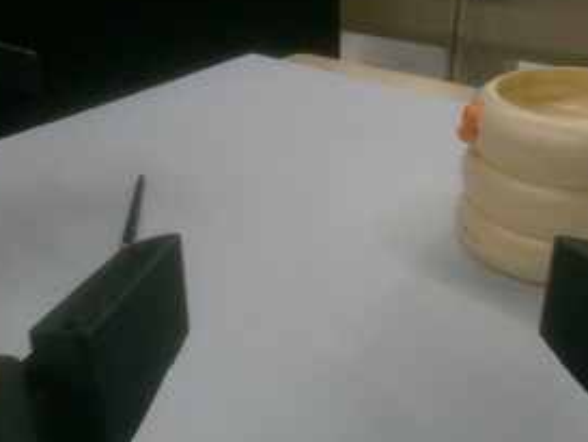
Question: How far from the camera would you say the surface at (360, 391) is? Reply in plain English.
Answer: Looking through the camera, the surface at (360, 391) is about 0.224 m away.

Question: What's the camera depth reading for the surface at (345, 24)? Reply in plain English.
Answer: The z-distance from the camera to the surface at (345, 24) is 1.919 m.

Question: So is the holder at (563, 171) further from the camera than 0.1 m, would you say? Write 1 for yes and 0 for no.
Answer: 1

